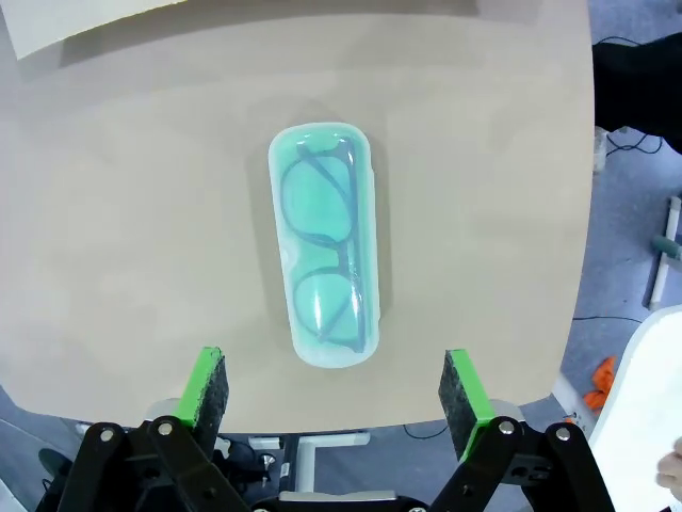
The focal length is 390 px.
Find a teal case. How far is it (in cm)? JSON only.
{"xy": [321, 160], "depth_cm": 22.6}
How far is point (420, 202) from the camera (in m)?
0.255
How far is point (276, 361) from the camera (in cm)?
29.7
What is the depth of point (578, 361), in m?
1.361
